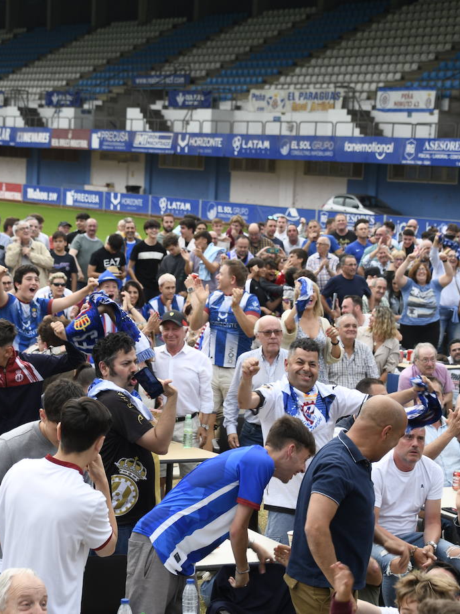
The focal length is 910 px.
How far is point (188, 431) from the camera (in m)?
7.539
